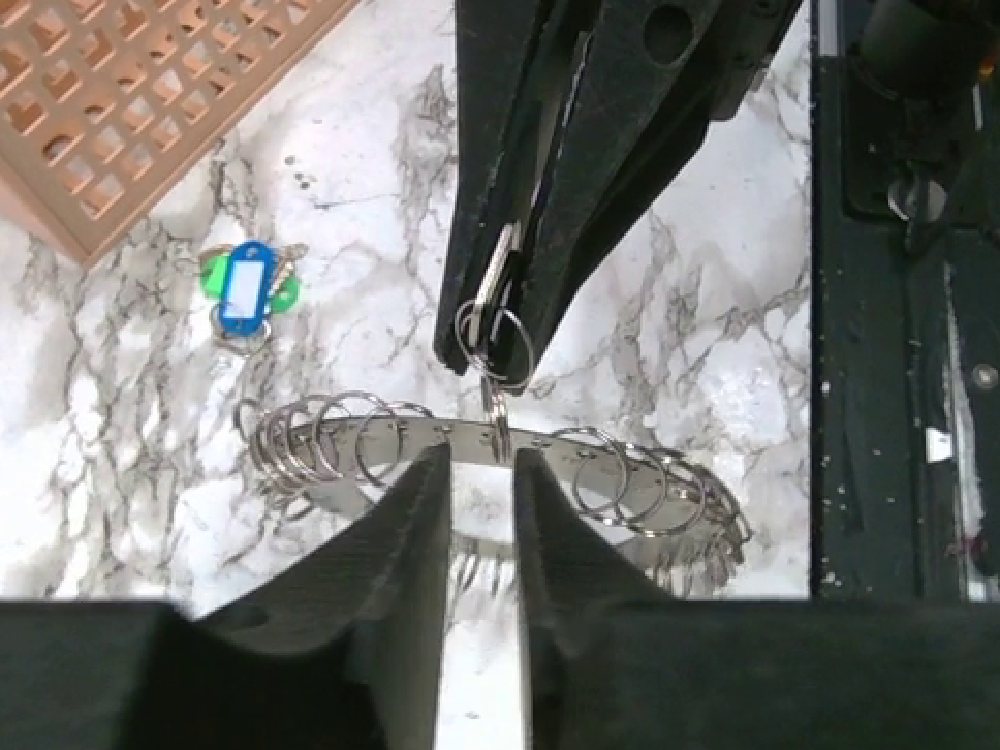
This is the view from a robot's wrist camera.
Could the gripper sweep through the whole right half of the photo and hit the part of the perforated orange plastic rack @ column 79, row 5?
no
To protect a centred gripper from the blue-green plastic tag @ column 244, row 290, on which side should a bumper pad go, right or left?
left
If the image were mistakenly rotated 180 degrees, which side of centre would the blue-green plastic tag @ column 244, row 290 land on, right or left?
right
